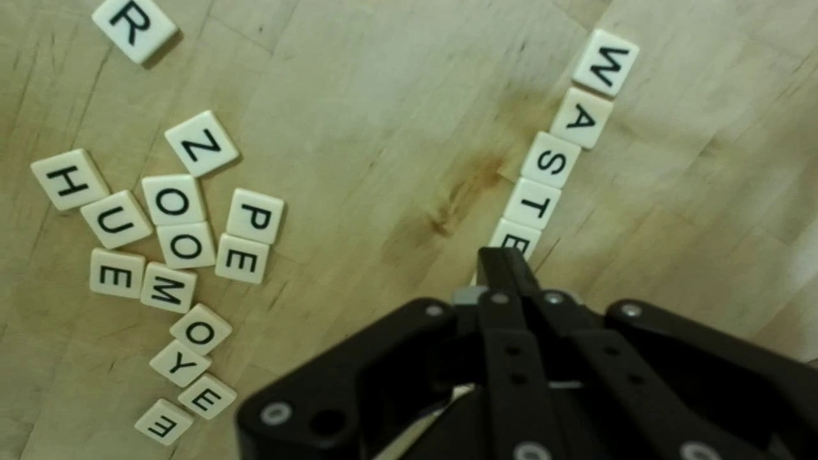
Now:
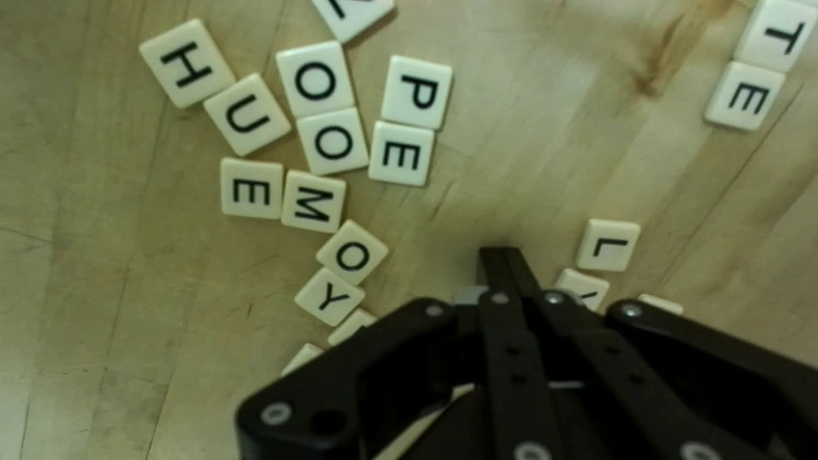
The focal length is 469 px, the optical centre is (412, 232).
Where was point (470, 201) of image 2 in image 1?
[301, 298]
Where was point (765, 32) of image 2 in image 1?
[521, 201]
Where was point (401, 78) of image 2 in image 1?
[242, 206]
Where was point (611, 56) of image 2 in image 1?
[410, 204]
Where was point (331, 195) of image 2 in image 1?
[183, 285]
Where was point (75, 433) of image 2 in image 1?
out of view
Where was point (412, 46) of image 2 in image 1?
[253, 183]
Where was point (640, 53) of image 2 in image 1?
[433, 203]
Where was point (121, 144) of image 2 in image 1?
[9, 229]
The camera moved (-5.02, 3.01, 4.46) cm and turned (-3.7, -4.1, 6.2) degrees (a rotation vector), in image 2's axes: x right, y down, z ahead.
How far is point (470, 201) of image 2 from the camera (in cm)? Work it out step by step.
Match in image 1: (301, 298)
Lens distortion: small
With the camera's turn undone = (301, 298) rotated by (3.7, 4.1, -6.2) degrees = (343, 276)
Shift in x = 343 − 470 = -127 px
Pixels from centre = 343 − 412 = -69 px
Depth = (focal length × move right − pixels from centre × move ahead) ÷ shift = (469 × (-5.02) − (-69) × 4.46) ÷ (-127) = (-2354.38 − (-307.74)) ÷ (-127) = -2046.64 ÷ (-127) = 16.1 cm
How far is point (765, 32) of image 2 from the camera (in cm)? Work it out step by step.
Match in image 1: (521, 201)
Lens distortion: small
With the camera's turn undone = (521, 201) rotated by (3.7, 4.1, -6.2) degrees = (552, 156)
Shift in x = 552 − 765 = -213 px
Pixels from centre = 552 − 412 = 140 px
Depth = (focal length × move right − pixels from centre × move ahead) ÷ shift = (469 × (-5.02) − 140 × 4.46) ÷ (-213) = (-2354.38 − 624.4) ÷ (-213) = -2978.78 ÷ (-213) = 14.0 cm
